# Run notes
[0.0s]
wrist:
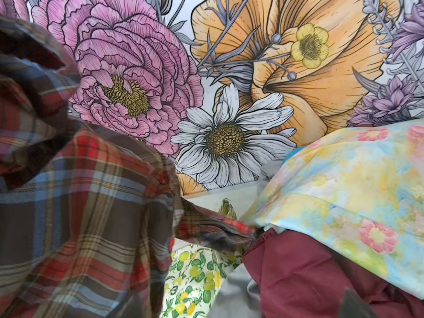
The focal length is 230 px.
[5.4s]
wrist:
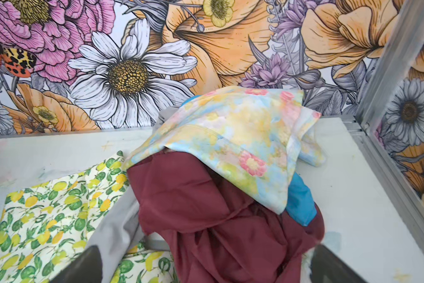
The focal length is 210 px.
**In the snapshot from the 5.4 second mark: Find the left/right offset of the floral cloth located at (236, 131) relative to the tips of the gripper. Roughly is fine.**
Right 5 cm

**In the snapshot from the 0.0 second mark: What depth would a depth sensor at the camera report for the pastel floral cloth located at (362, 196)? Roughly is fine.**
31 cm

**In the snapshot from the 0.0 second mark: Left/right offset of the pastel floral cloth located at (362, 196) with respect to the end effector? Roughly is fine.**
Right 17 cm

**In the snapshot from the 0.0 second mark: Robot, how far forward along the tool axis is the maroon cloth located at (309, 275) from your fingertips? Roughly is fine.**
14 cm

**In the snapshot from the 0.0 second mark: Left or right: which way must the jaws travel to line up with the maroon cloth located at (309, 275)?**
Right

